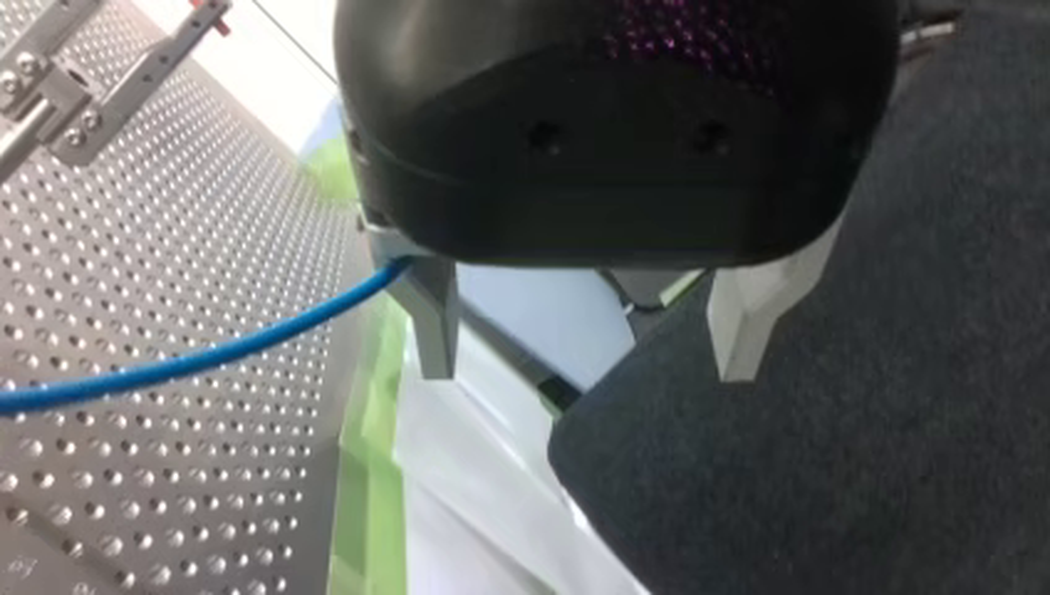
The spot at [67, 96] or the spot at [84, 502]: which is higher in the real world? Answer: the spot at [67, 96]
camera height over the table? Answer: roughly 202mm
